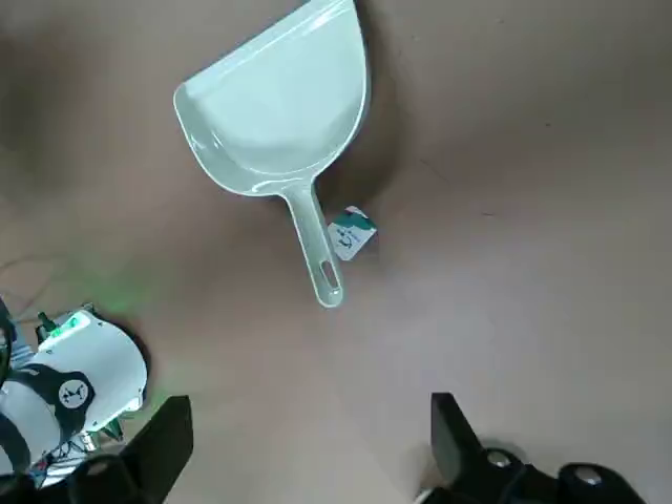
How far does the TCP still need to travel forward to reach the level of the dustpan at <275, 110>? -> 323 mm
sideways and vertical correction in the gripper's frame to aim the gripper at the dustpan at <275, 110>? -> left by 62 mm / up by 179 mm
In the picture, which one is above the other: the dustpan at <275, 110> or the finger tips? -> the dustpan at <275, 110>
